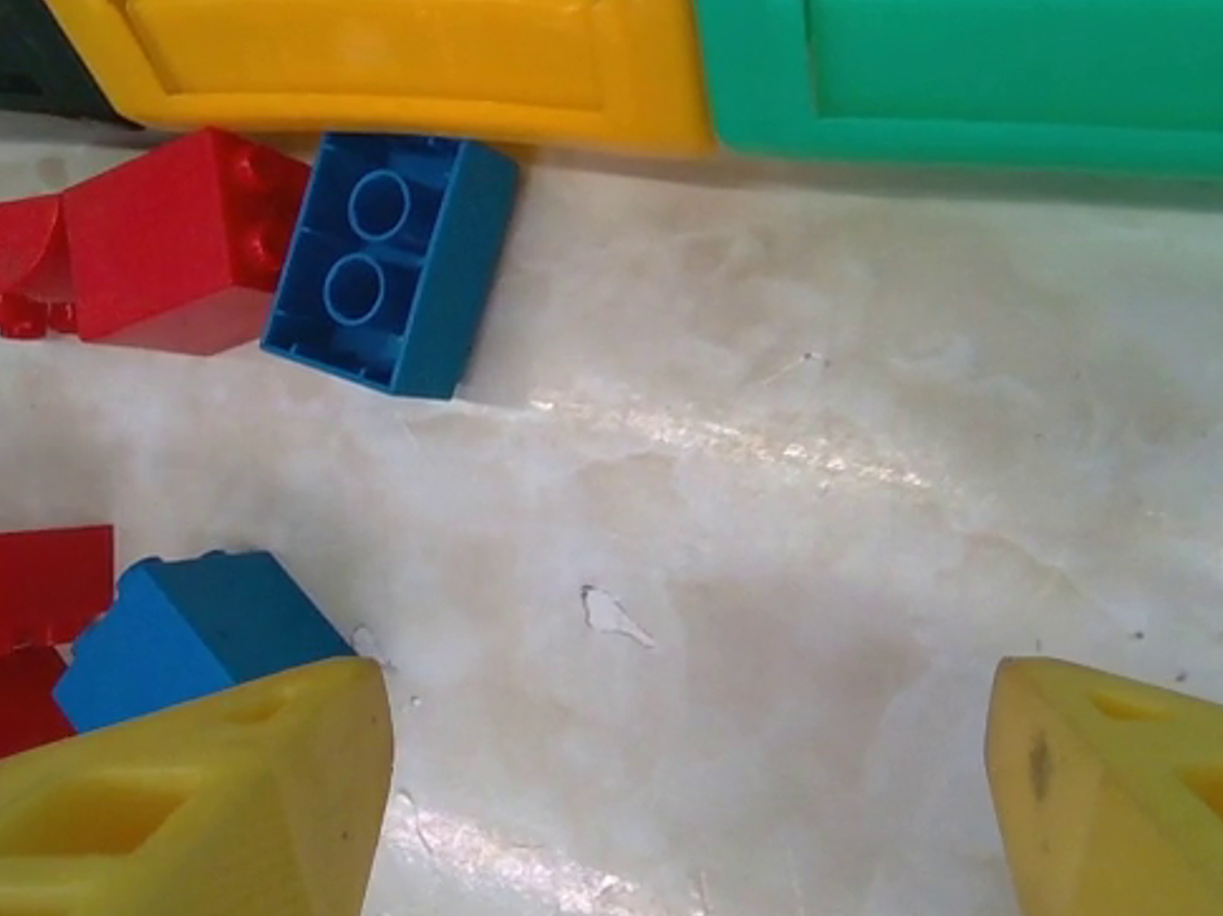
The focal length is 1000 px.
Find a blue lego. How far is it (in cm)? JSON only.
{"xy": [389, 261], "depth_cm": 18.5}
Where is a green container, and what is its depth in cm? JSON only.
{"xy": [1088, 71], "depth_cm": 12.6}
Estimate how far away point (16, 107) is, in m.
0.198
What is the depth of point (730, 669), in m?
0.172
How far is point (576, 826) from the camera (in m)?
0.178
